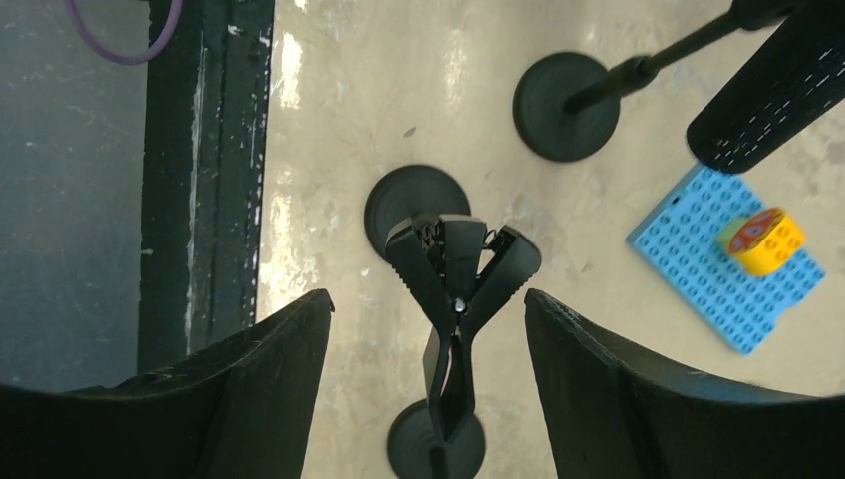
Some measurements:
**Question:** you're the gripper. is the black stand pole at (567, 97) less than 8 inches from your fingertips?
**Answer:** No

